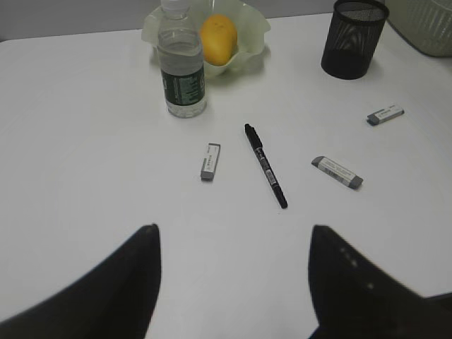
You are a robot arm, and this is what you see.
Question: Does the extended centerline of the gripper come within 5 centimeters of the black pen at (255, 141)? Return JSON.
Answer: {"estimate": false}

Question: Does the extended centerline of the gripper come within 3 centimeters of the bottle at (179, 47)? Return JSON.
Answer: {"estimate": false}

Question: Left or right of the claw is the eraser at (346, 176)? Return JSON.
Answer: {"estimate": "right"}

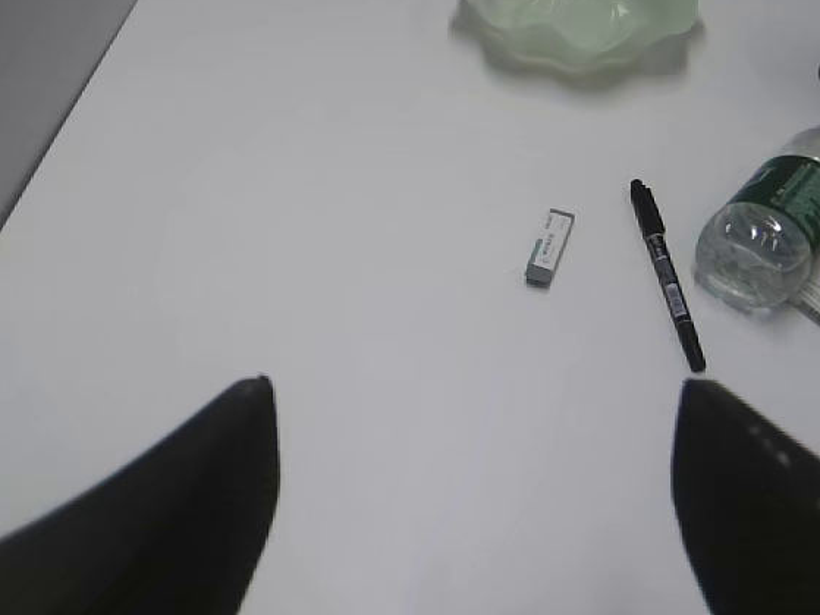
Question: Left or right of the claw is the black pen at (647, 212)? Return JSON.
Answer: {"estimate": "right"}

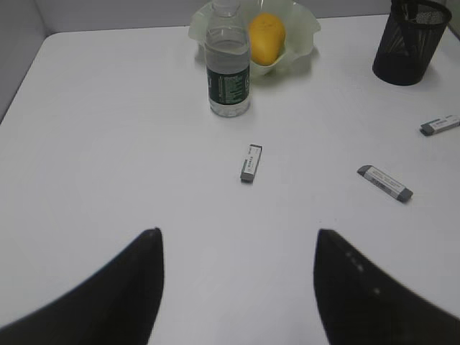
Question: Left or right of the claw is the eraser at (390, 186)? Return JSON.
Answer: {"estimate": "right"}

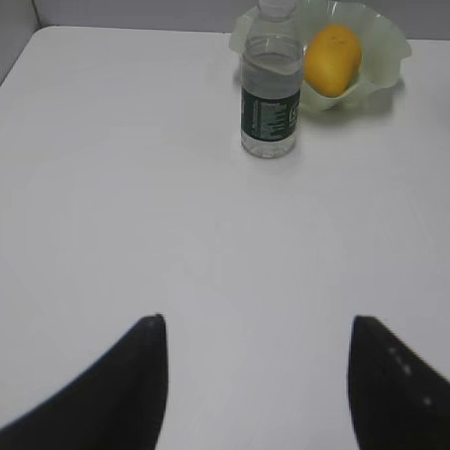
Question: Left or right of the claw is the bottle at (274, 52)? Return JSON.
Answer: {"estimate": "right"}

